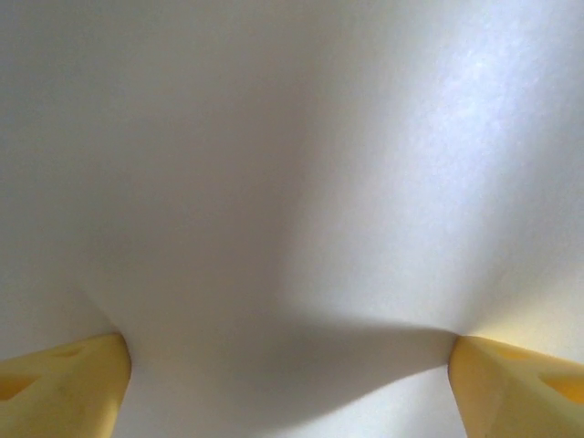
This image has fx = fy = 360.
### Distance of point (x=88, y=398) from the lens?
I'd estimate 77 mm.

### Distance of point (x=242, y=80) from the lens?
I'd estimate 60 mm.

### Distance of point (x=17, y=207) from the lens?
I'd estimate 72 mm.

